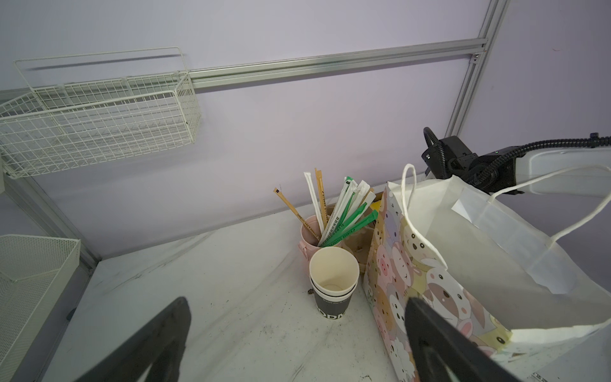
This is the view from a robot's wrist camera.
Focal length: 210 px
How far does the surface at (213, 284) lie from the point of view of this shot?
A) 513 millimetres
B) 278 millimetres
A)

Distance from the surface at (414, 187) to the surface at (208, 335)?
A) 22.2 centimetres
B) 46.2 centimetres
B)

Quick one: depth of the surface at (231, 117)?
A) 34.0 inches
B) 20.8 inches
B)

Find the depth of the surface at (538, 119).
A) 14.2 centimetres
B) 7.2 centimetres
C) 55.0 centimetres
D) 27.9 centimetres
C)

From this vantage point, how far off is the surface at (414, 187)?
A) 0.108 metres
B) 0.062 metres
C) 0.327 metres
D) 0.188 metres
C)

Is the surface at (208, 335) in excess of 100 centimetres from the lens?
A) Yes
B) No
B)

